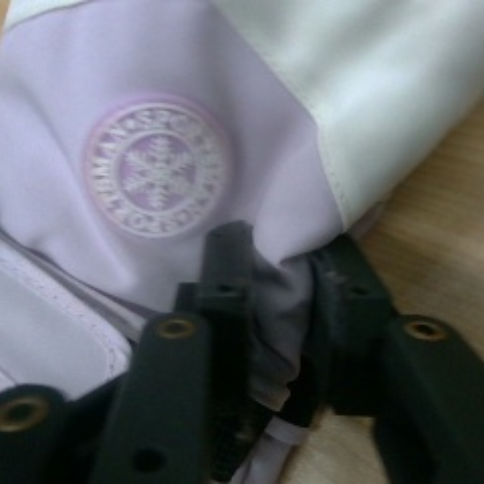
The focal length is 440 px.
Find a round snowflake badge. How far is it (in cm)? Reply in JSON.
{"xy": [156, 168], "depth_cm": 9.2}
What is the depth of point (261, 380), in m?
0.09
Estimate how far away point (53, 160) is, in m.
0.10
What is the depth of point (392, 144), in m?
0.09
